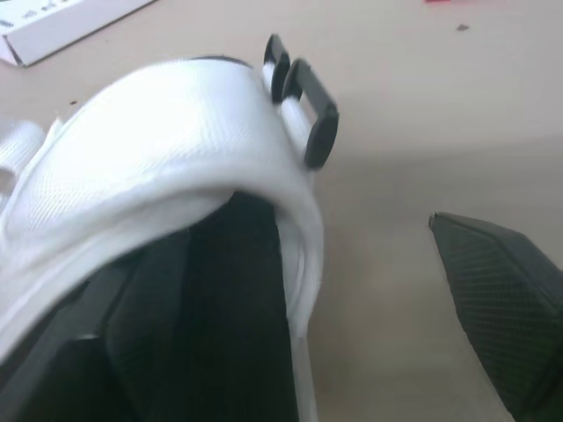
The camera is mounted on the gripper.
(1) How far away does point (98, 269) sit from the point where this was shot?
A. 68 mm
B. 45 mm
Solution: A
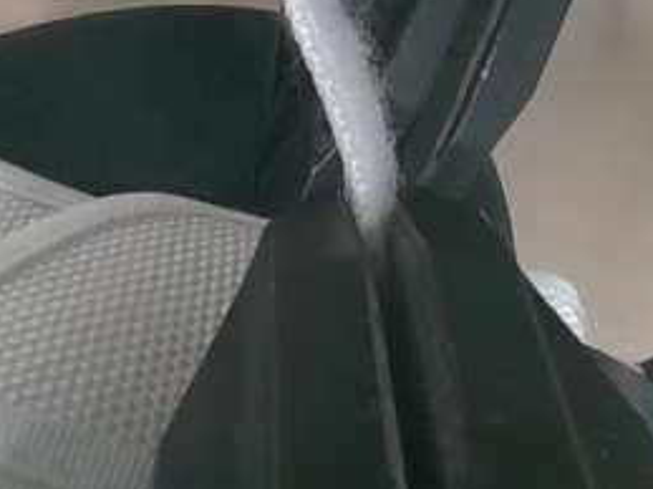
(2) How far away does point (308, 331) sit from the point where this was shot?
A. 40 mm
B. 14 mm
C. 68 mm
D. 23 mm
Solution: C
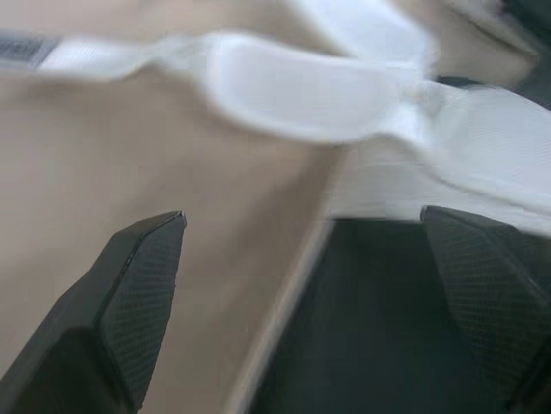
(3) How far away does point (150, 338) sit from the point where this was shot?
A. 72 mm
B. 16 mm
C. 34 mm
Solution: A
